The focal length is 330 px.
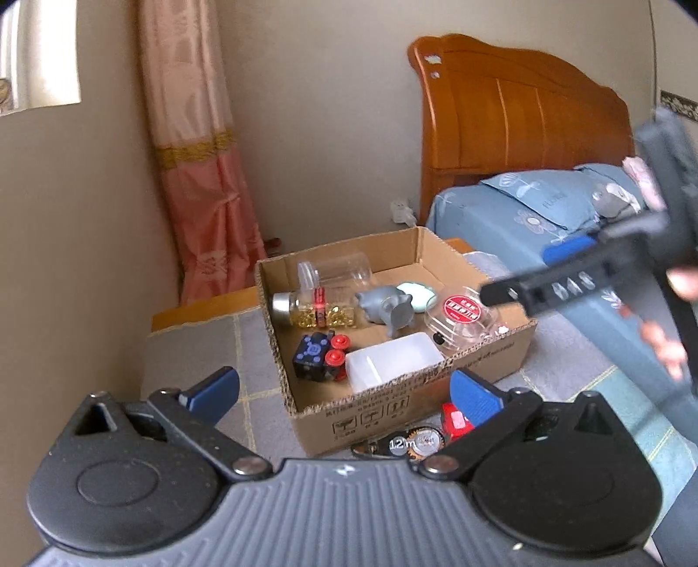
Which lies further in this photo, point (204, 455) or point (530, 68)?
point (530, 68)

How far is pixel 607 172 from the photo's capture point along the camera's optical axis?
42.42 inches

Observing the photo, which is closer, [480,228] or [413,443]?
[413,443]

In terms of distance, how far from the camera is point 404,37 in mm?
927

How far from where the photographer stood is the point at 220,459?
2.42 inches

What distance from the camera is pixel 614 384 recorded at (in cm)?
28.7

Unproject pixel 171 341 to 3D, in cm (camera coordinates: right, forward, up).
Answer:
(-23.4, 39.0, -6.6)

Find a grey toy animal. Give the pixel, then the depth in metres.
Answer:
(388, 308), 0.338 metres

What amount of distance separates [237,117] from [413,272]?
34.34 inches

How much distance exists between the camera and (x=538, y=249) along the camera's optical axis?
76.3cm

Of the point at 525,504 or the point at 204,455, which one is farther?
the point at 204,455

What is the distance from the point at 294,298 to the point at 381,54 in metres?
1.076

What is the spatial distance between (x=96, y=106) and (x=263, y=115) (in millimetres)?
697

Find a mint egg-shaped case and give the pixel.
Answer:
(415,291)

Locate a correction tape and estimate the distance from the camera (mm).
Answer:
(404, 444), 264 mm

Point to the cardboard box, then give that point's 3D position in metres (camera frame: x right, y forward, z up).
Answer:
(489,354), at (0.130, 0.272, -0.056)

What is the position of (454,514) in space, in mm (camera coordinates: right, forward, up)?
(19, 45, -39)

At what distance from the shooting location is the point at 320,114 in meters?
1.038

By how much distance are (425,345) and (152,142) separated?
0.839 meters

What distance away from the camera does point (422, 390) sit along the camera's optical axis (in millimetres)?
260

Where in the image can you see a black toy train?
(319, 356)

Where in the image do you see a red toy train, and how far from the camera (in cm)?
[454,422], 26.1 cm

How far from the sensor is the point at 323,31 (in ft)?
2.797
